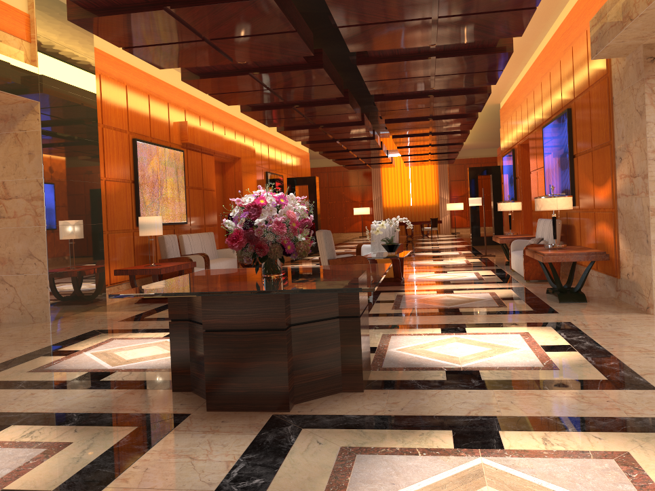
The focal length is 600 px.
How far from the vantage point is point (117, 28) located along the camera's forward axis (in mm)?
6415

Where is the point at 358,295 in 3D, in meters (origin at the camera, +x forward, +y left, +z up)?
(3.92, -0.20, -0.32)

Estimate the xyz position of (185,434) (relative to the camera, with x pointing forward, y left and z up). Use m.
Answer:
(3.32, 0.77, -1.03)

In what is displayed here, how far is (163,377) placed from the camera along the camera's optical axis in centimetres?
457

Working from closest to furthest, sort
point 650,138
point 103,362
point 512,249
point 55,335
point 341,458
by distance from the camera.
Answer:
point 341,458
point 103,362
point 650,138
point 55,335
point 512,249

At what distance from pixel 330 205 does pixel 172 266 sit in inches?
905

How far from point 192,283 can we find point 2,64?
454 centimetres

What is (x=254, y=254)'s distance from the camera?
4.15 meters

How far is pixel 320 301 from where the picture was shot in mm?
3854

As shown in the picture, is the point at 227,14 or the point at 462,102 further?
the point at 462,102

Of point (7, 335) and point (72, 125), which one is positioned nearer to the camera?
point (7, 335)

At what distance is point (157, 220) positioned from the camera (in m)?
8.80

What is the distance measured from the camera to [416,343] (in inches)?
209

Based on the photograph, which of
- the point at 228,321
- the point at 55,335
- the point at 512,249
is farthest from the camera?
the point at 512,249

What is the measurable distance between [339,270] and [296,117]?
8.69 meters

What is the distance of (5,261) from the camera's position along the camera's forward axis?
761 centimetres

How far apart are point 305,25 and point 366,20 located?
3.72 ft

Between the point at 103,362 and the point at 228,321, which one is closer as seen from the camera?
the point at 228,321

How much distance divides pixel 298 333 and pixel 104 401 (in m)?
1.40

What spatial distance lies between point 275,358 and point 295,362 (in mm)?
185

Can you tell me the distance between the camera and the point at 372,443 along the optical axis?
10.1 ft

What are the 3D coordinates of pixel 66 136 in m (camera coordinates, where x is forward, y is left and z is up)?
(7.94, 3.47, 1.44)

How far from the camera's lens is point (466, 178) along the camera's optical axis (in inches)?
1191
